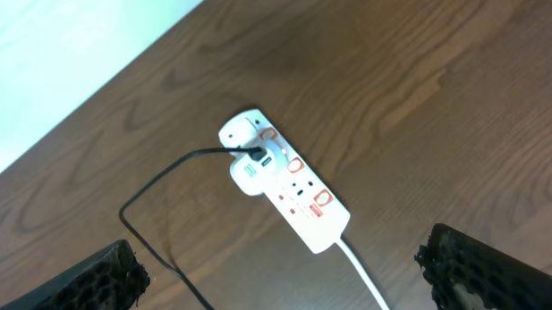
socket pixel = (x=288, y=193)
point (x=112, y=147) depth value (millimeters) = 455
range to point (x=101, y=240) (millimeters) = 429
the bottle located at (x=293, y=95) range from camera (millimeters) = Not in frame
